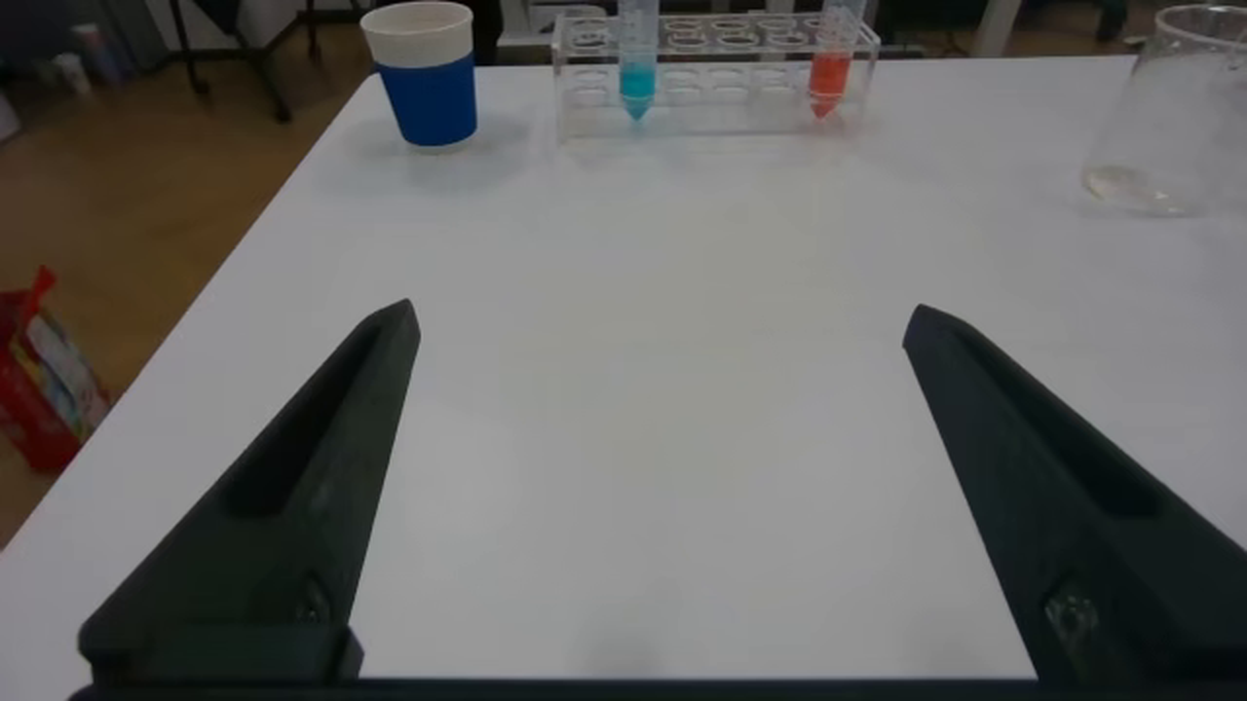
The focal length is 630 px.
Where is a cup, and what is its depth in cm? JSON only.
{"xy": [417, 32], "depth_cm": 41.4}
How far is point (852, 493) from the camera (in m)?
0.260
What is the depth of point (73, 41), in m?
2.470
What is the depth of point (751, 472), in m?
0.269
